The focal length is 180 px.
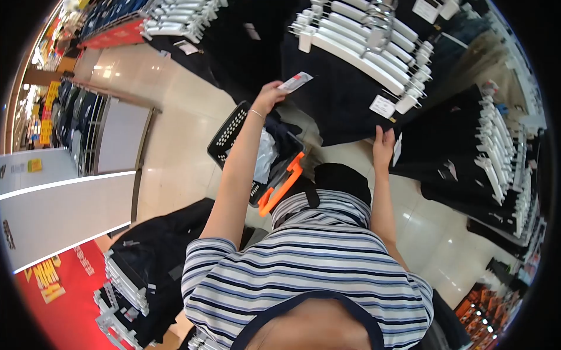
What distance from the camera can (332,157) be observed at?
4.478 ft

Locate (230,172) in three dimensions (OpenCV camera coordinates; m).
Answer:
(-0.106, -0.006, 0.380)

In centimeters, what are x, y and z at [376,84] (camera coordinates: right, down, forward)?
(18.8, -17.6, 28.6)

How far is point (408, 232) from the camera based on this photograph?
1.49 meters

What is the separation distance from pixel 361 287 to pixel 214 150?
3.322 ft

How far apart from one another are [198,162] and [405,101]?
1788 mm

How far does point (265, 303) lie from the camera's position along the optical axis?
6.61 inches

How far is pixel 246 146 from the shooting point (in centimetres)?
41.6

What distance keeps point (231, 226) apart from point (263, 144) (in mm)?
865

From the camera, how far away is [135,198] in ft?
5.71

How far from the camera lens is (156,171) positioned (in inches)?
67.83

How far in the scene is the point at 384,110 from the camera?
1.065ft

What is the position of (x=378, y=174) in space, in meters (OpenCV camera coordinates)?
(0.254, 0.000, 0.420)

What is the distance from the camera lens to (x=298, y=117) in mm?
1402

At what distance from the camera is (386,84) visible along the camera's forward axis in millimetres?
267
